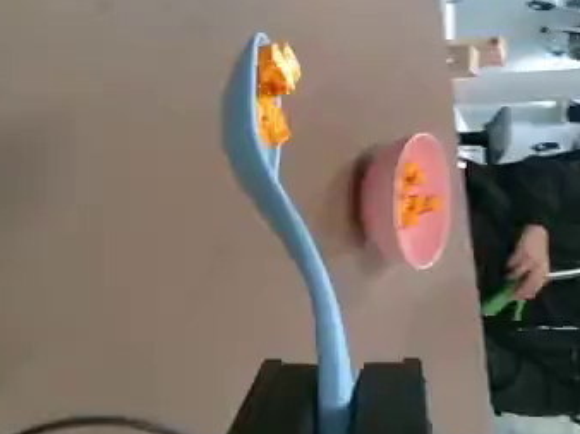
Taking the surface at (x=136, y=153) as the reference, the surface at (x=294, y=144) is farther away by 145 millimeters.
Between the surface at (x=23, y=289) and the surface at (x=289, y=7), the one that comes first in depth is the surface at (x=23, y=289).
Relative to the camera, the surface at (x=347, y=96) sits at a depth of 631 millimeters.
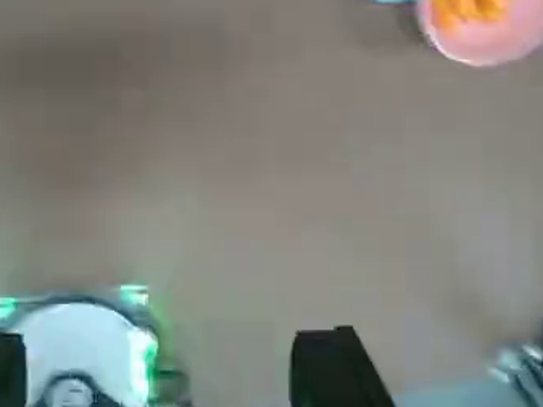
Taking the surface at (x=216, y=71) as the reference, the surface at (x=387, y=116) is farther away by 86 millimeters.
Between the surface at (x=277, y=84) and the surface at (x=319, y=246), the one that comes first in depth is the surface at (x=277, y=84).
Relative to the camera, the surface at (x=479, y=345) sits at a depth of 942 millimeters.
